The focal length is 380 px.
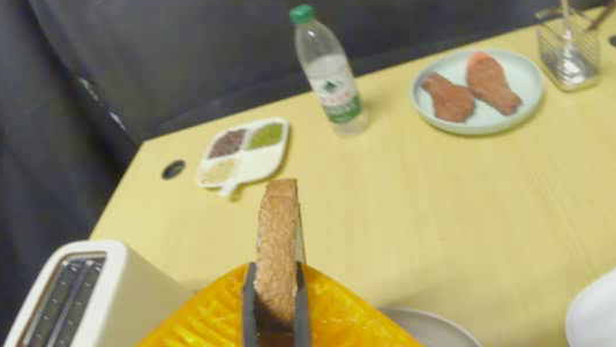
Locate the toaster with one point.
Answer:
[76,315]

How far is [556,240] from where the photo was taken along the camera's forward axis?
33.4cm

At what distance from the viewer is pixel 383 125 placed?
1.933 ft

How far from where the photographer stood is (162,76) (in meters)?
0.848

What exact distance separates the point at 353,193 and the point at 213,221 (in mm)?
210

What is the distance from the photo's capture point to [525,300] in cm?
30.2

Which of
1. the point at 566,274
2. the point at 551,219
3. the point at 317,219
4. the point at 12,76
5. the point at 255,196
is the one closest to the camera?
the point at 566,274

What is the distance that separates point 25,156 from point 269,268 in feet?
2.986

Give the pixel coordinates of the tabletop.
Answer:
[457,210]

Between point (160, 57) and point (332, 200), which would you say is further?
point (160, 57)

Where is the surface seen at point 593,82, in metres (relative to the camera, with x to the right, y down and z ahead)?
(0.454, -0.140, 0.452)

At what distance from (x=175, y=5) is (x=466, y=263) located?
792 millimetres

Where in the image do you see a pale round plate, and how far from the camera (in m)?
(443, 331), 0.289 m

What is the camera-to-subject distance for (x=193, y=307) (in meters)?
0.110

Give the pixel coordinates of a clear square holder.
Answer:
(570, 46)

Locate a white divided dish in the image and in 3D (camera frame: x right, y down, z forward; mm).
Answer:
(245, 150), at (-106, -43, 631)

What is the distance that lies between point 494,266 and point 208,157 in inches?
19.47

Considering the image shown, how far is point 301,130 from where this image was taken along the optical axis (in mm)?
657

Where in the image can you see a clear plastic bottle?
[330,72]

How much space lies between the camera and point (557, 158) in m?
0.408

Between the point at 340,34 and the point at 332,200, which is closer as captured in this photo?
the point at 332,200

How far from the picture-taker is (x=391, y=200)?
470 mm

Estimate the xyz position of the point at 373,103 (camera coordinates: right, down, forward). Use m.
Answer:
(0.116, -0.139, 0.646)
